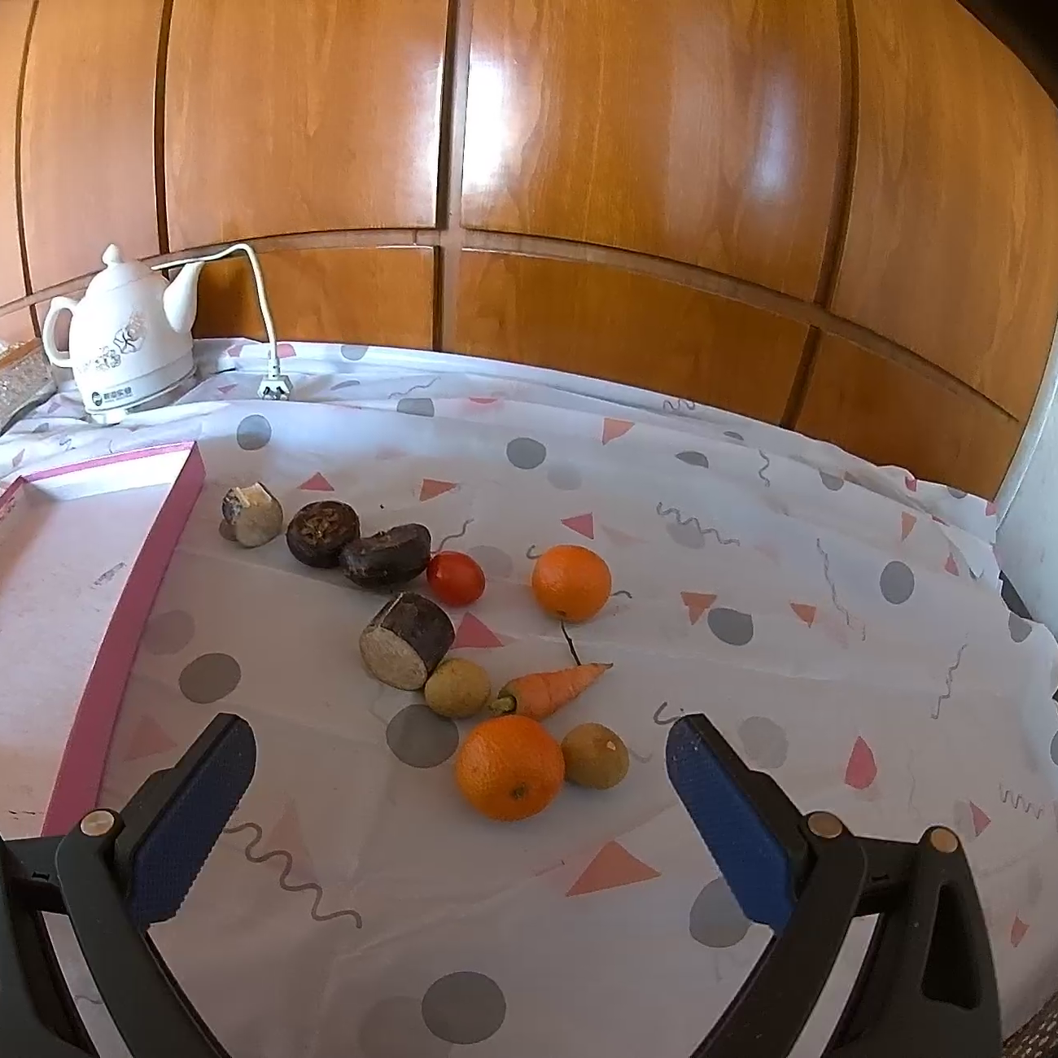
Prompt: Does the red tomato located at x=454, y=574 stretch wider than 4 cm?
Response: No

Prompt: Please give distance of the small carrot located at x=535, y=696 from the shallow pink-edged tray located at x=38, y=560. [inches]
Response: It's about 13.4 in.

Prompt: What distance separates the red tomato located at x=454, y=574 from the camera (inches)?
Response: Maybe 10.0 in.

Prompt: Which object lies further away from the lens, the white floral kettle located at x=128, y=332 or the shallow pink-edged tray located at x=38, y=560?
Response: I'd go with the white floral kettle.

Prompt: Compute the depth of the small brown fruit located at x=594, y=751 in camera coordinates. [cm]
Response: 17.8 cm.

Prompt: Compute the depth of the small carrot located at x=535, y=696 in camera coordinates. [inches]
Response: Estimated at 8.0 in.

